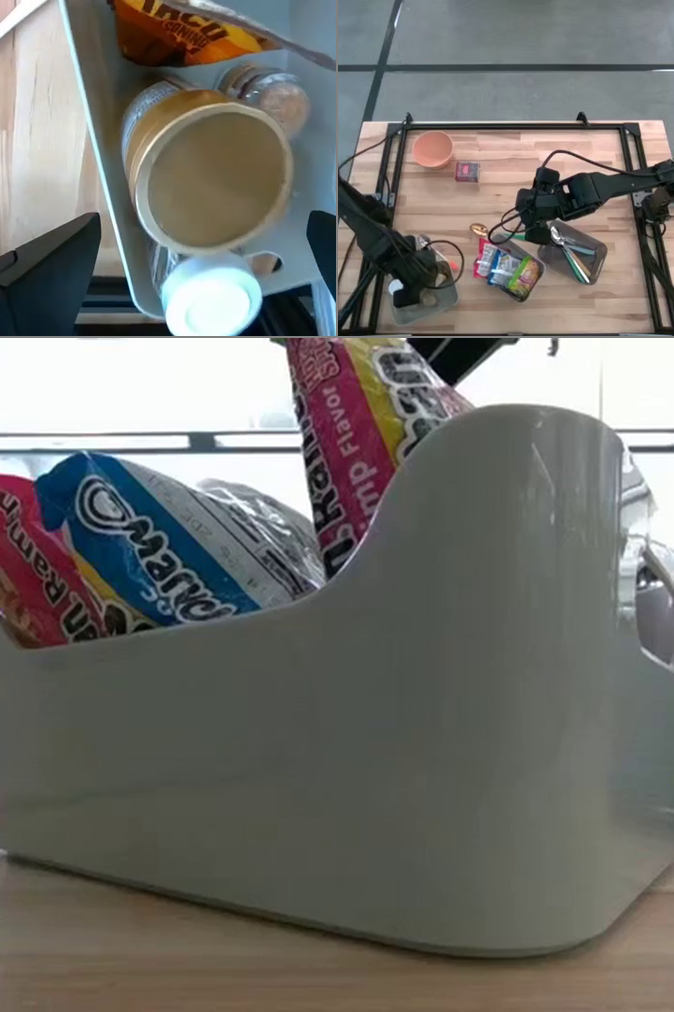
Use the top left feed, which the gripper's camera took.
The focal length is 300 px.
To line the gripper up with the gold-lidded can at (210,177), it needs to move 0.1 inches to the right.
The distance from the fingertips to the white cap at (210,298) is 1.6 inches.
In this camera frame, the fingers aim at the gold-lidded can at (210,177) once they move up.
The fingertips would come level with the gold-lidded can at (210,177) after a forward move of 0.5 inches.
